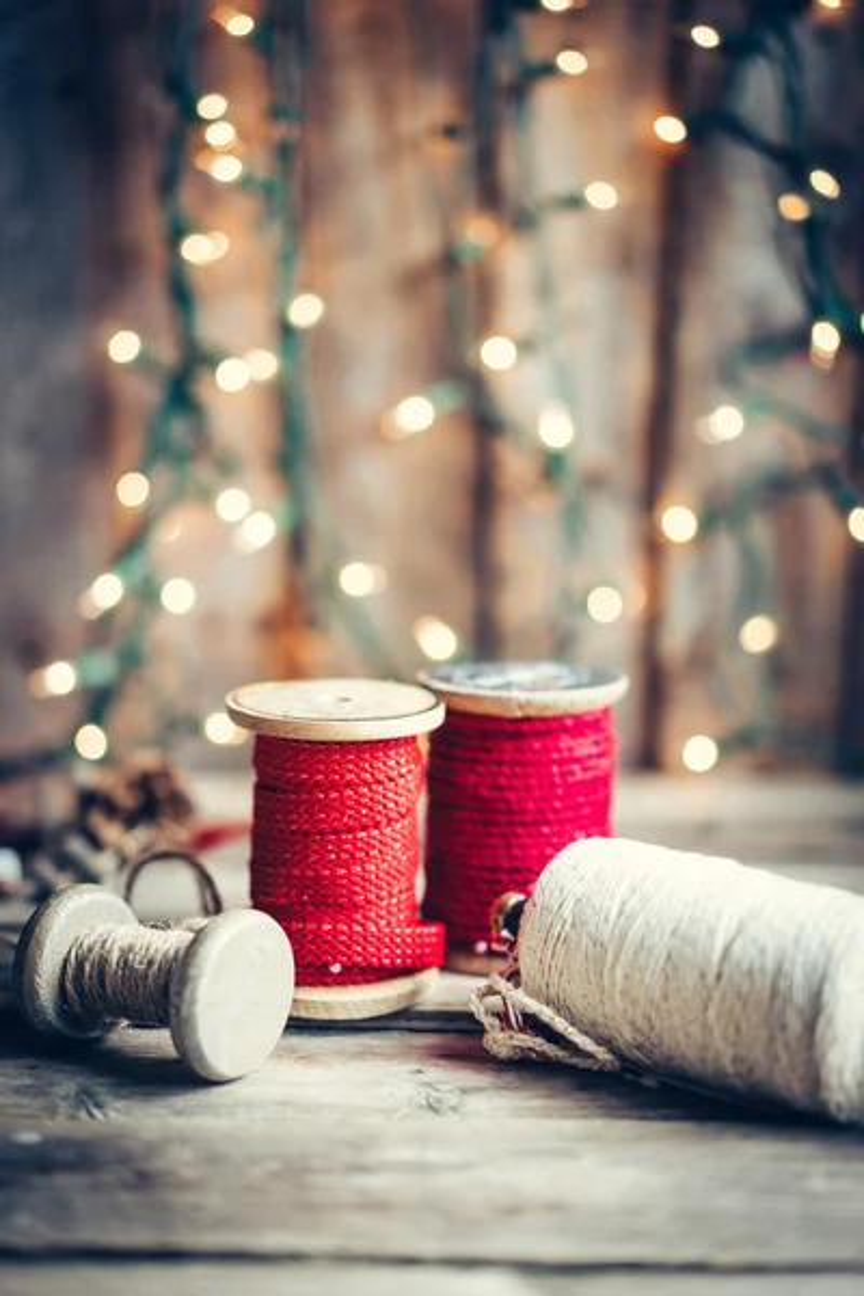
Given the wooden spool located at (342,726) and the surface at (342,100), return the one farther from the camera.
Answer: The surface at (342,100) is farther.
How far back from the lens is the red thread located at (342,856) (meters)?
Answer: I'd estimate 0.537 m.
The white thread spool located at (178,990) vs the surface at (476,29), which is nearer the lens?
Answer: The white thread spool located at (178,990) is the nearer one.
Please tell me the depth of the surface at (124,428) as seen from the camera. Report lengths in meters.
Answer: Somewhere near 0.714 m.
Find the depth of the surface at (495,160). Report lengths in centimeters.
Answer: It's about 70.2 cm away.
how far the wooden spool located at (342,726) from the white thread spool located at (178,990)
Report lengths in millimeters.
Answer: My estimate is 74 mm.
